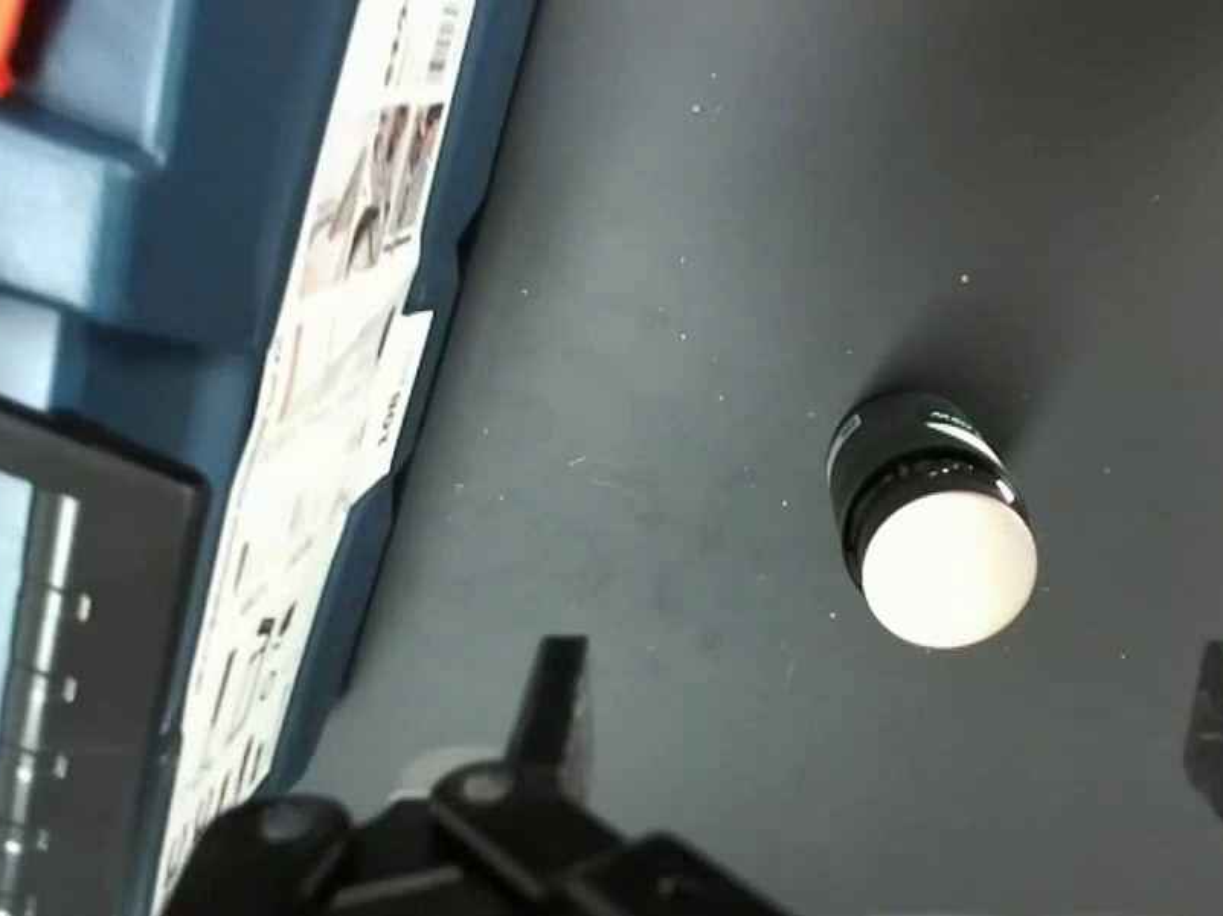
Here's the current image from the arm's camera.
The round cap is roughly 6 centimeters across.
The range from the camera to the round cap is 36 centimeters.
